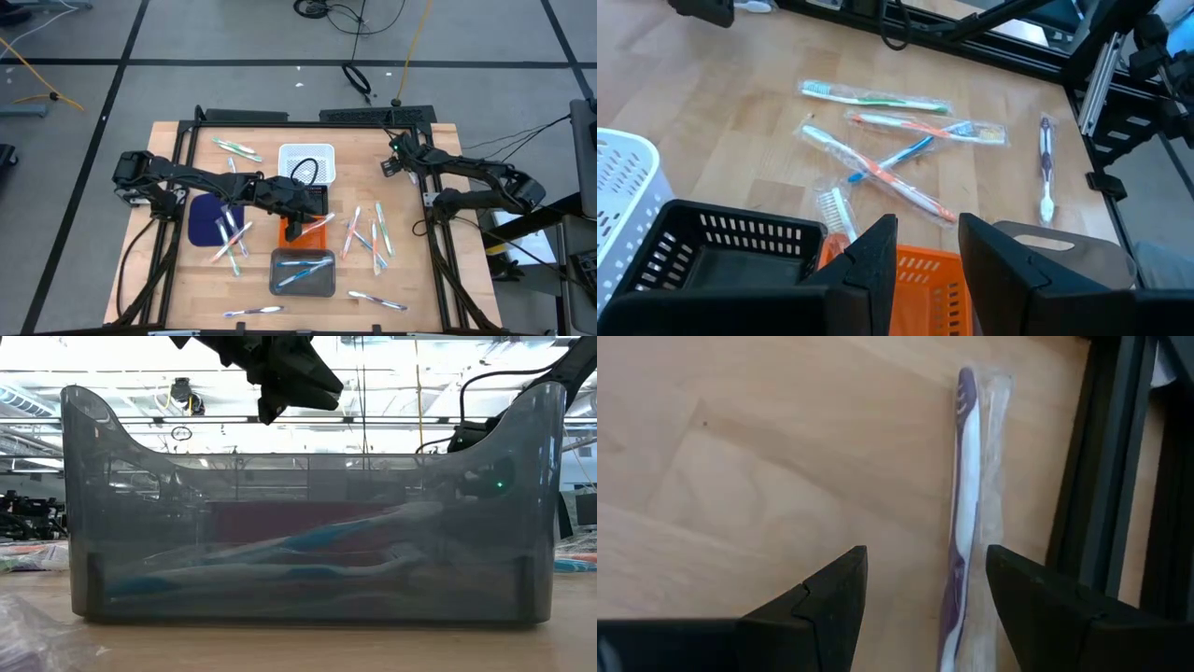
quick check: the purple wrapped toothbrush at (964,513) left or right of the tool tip Right
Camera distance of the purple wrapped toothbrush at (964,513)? 12.0 centimetres
